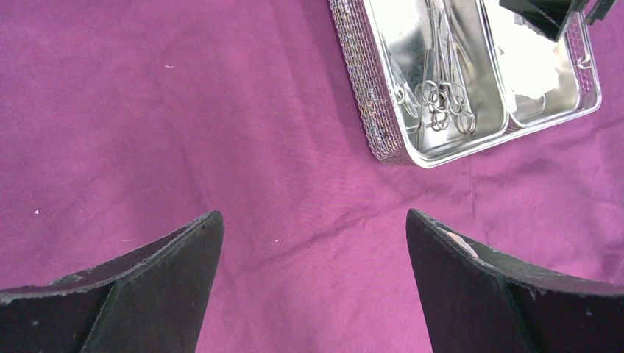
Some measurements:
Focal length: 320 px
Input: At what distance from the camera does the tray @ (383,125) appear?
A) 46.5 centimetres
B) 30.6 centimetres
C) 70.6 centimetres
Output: B
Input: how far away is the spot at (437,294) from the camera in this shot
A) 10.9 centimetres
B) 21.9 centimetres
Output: A
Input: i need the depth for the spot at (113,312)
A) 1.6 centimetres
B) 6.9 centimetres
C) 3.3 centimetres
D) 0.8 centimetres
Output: B
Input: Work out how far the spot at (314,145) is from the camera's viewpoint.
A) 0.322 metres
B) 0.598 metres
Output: A
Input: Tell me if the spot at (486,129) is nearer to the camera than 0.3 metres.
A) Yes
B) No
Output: B
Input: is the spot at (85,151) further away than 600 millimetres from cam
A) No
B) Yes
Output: A
